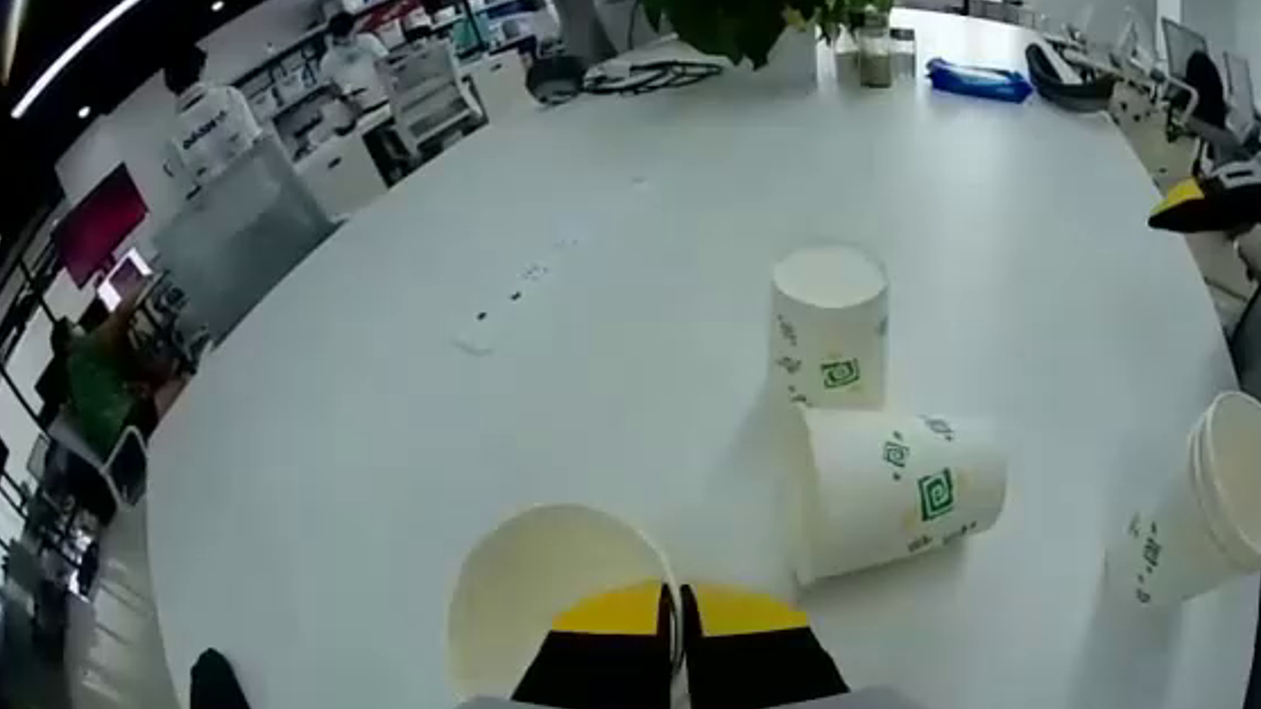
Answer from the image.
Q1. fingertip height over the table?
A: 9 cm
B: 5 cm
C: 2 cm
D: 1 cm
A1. A

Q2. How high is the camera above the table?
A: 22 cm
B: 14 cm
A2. A

